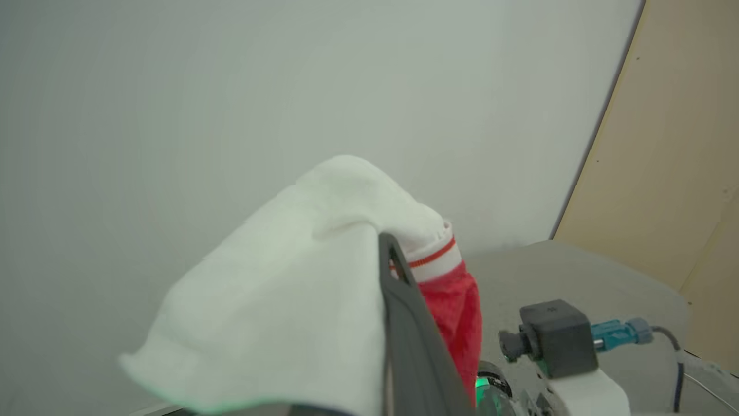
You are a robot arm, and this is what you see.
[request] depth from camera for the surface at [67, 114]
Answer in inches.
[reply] Approximately 13.6 in.
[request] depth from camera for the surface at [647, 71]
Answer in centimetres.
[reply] I'd estimate 115.6 cm.
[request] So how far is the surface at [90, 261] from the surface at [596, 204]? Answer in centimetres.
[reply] It comes to 186.2 cm.
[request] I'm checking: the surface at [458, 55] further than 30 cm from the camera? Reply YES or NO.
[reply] YES.
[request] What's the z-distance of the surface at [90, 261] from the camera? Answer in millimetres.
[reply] It's 414 mm away.
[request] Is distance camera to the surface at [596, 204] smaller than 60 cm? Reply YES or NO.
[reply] NO.
